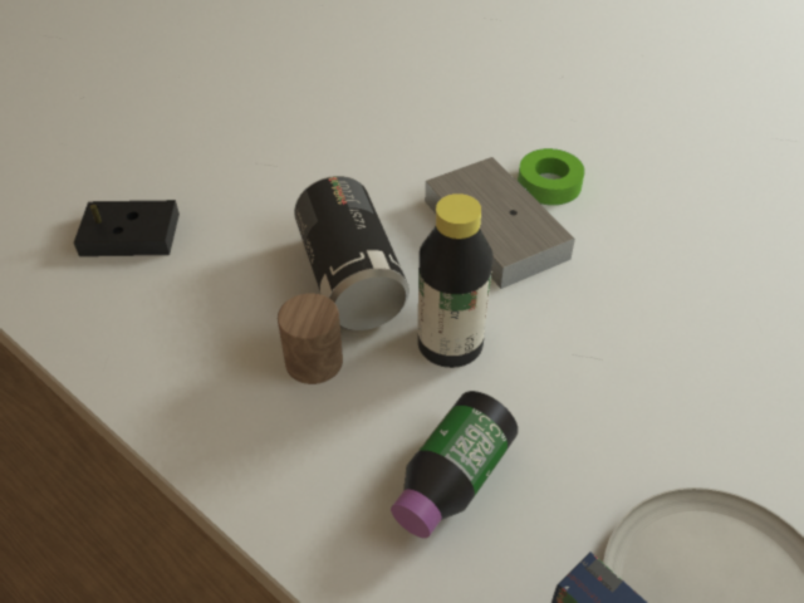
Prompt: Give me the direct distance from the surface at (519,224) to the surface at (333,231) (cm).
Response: 16.6 centimeters

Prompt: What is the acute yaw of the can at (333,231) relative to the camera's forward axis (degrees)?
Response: 17°

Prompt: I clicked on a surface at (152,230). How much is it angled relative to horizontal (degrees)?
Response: 0°

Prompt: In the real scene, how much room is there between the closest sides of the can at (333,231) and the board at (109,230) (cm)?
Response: 11.1 centimeters

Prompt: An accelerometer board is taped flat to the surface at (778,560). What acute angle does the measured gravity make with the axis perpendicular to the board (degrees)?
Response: 0°

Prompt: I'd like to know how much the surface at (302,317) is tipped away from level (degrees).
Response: 0°

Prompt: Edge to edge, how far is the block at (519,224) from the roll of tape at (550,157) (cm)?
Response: 1.3 centimeters

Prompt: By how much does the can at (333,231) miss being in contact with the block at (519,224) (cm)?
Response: 6.1 centimeters

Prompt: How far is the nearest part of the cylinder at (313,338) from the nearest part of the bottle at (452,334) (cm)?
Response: 5.9 centimeters

